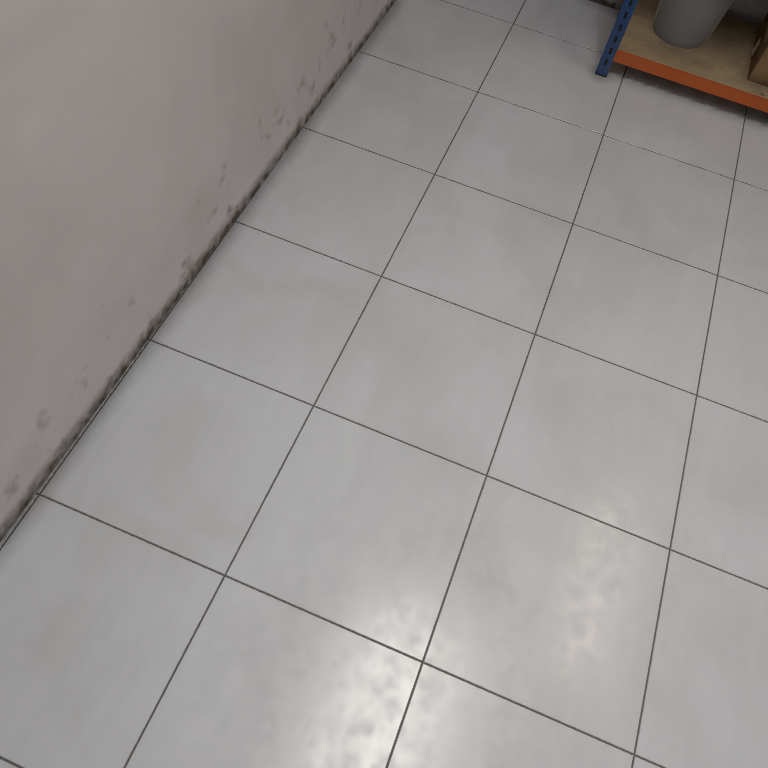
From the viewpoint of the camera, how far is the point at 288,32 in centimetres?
161.8

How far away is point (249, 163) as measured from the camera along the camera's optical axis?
169.2cm

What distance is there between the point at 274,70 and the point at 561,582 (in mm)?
1310

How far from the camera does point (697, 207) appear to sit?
194.1cm

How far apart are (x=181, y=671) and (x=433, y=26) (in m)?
2.04

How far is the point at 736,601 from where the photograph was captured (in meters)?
1.37

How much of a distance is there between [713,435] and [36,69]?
1.47m

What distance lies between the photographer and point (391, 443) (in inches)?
57.91

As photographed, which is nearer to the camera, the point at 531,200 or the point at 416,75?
the point at 531,200

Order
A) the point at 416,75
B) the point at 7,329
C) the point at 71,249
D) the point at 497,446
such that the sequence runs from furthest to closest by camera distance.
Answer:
the point at 416,75 > the point at 497,446 > the point at 71,249 > the point at 7,329

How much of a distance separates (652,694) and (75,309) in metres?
1.26

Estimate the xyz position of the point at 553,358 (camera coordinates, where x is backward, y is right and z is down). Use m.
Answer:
(-1.627, 0.400, -0.060)

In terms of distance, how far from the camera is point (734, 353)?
169.0 cm

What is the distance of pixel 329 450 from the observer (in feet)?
4.75

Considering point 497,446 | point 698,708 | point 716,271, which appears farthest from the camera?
point 716,271

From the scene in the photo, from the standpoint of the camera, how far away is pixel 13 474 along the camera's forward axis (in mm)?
1241

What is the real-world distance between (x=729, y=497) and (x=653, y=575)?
0.27 m

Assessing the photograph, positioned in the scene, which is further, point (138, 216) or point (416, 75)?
point (416, 75)

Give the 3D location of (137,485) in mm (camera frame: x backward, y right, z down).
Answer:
(-1367, -489, 201)

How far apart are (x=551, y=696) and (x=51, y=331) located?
1095mm

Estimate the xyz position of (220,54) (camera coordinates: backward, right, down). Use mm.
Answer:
(-1365, -324, -653)

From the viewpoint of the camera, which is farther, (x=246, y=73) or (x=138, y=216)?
(x=246, y=73)

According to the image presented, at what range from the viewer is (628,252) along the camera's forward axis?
182.6 cm
